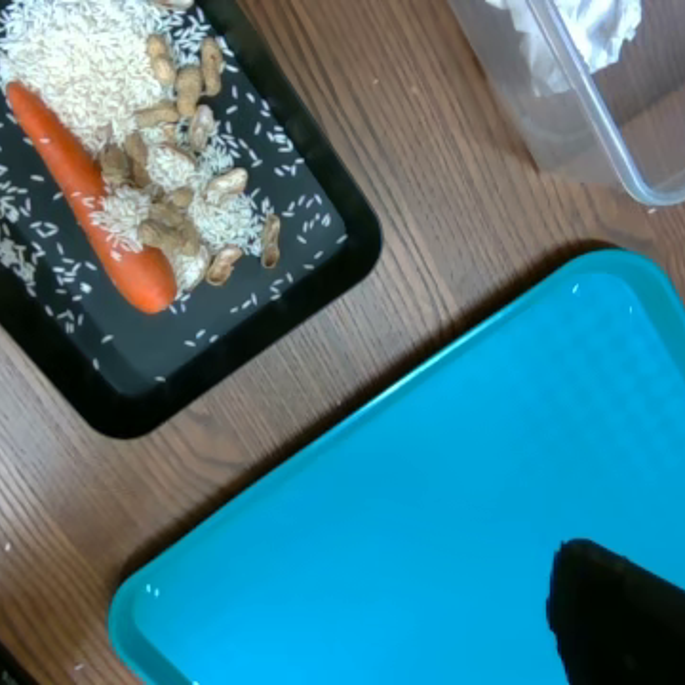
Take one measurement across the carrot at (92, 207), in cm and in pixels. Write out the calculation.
Physical size: about 13.4 cm
Edges: (6, 93), (166, 306)
Size in the image = sqrt((166 - 6)^2 + (306 - 93)^2) = 266 px
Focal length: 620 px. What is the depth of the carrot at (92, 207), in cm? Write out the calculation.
Depth = focal length * physical size / size in the image = 620 * 13.4 / 266 = 31.2 cm
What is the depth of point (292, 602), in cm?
41.8
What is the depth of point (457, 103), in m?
0.34
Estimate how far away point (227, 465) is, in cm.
38.9
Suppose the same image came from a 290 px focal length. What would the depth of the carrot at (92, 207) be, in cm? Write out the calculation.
Depth = focal length * physical size / size in the image = 290 * 13.4 / 266 = 14.6 cm
